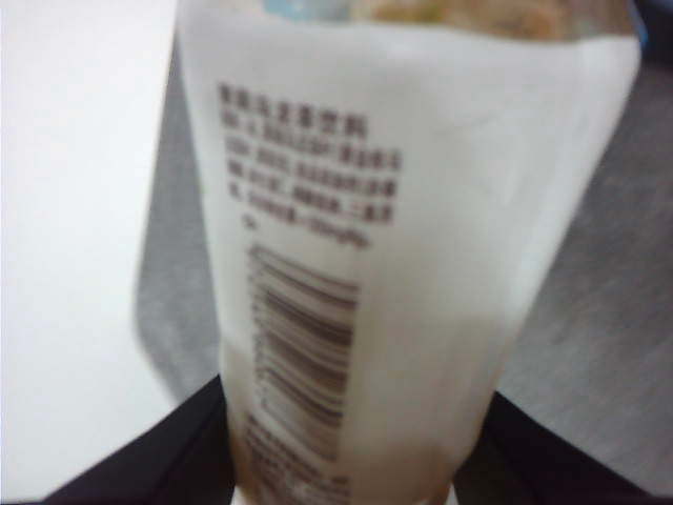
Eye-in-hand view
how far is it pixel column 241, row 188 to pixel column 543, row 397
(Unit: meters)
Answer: The distance is about 0.245m.
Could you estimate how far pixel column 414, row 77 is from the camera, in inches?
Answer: Somewhere near 4.3in.
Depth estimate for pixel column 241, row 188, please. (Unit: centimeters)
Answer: Estimated at 10.1cm.
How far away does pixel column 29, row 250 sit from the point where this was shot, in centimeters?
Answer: It's about 57.9cm away.
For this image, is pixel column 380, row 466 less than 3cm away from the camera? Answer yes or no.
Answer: No.
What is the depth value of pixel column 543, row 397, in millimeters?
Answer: Around 279mm.
